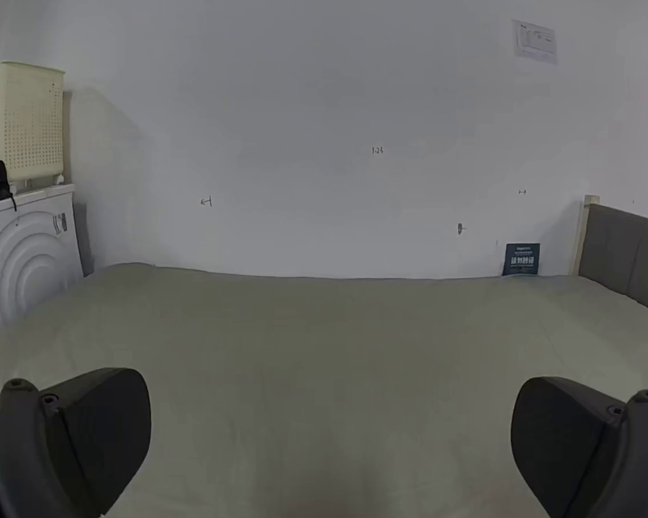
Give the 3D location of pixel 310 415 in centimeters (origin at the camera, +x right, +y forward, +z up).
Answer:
(-2.4, 53.0, -27.5)

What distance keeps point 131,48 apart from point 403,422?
1522 millimetres

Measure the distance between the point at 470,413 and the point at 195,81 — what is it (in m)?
1.300

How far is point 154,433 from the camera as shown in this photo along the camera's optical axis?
451 millimetres

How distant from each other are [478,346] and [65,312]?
113.9 cm

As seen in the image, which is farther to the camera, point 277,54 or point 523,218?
point 523,218

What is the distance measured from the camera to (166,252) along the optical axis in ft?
4.060

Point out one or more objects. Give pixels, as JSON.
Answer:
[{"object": "cream laundry basket", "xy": [20, 120]}]

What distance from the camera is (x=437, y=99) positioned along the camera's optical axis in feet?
3.369

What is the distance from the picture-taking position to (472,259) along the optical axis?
1.208 metres

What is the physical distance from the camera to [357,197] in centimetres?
114.7

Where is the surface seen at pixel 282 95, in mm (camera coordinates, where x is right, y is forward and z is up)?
(-152, 1038, 574)

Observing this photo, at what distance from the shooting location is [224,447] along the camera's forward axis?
0.446 meters

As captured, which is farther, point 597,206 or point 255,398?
point 597,206

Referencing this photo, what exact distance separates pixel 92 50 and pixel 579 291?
2.186m

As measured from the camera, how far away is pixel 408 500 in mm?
359

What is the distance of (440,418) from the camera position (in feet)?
1.665

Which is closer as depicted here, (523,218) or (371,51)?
(371,51)
